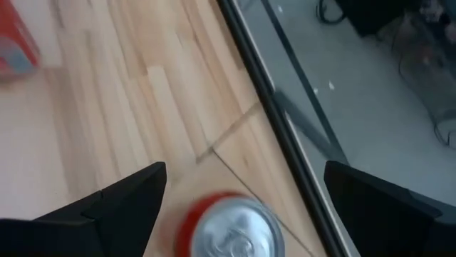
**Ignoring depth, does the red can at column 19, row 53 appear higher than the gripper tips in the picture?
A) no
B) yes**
B

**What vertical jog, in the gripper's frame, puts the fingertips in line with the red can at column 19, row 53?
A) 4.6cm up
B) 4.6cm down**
A

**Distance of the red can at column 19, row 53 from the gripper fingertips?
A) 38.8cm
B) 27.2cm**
B

